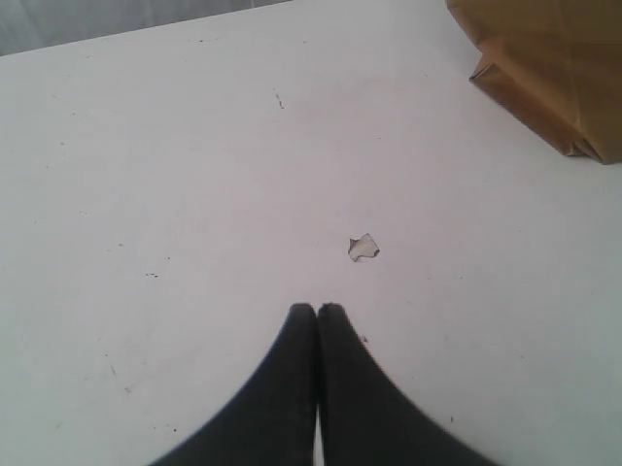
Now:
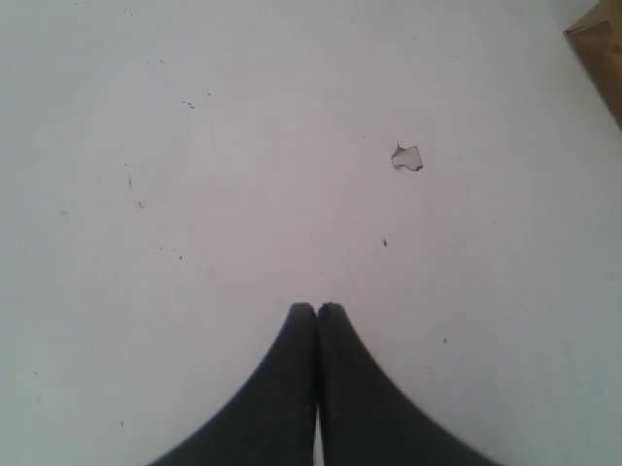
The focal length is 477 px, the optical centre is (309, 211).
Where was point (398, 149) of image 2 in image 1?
[352, 241]
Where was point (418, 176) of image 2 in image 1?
[376, 261]
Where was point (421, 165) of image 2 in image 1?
[377, 249]
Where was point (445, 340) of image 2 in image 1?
[451, 418]
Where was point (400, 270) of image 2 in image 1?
[387, 361]
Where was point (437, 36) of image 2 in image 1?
[358, 126]
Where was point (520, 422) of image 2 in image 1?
out of view
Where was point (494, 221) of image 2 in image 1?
[462, 278]
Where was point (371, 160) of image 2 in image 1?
[330, 262]
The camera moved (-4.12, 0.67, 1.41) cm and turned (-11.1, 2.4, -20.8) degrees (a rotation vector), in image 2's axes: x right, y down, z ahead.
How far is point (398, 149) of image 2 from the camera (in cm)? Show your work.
Match in image 1: (352, 241)
Lens distortion: small
Without the rotation = (352, 241) rotated by (11.1, -2.4, 20.8) degrees = (336, 160)
Parallax in x = 336 - 398 = -62 px
Pixels from centre = 336 - 309 = 27 px
Depth = (focal length * move right - pixels from centre * move ahead) / parallax = (477 * (-4.12) - 27 * 1.41) / (-62) = (-1965.24 - 38.07) / (-62) = -2003.31 / (-62) = 32.3 cm
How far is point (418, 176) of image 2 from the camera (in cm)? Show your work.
Match in image 1: (376, 261)
Lens distortion: small
Without the rotation = (376, 261) rotated by (11.1, -2.4, 20.8) degrees = (350, 187)
Parallax in x = 350 - 418 = -68 px
Pixels from centre = 350 - 309 = 41 px
Depth = (focal length * move right - pixels from centre * move ahead) / parallax = (477 * (-4.12) - 41 * 1.41) / (-68) = (-1965.24 - 57.81) / (-68) = -2023.05 / (-68) = 29.8 cm
